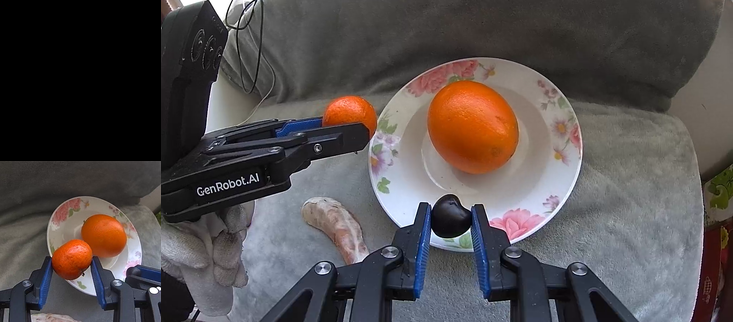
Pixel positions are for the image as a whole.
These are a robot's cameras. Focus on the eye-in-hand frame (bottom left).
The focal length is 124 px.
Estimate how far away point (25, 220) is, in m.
0.210
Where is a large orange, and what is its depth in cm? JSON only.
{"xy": [104, 235], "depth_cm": 16.8}
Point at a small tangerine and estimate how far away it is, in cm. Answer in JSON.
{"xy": [72, 259], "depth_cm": 10.0}
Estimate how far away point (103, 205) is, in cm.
24.3
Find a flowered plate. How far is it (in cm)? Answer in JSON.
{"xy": [62, 222], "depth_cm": 19.9}
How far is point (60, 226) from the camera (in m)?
0.194
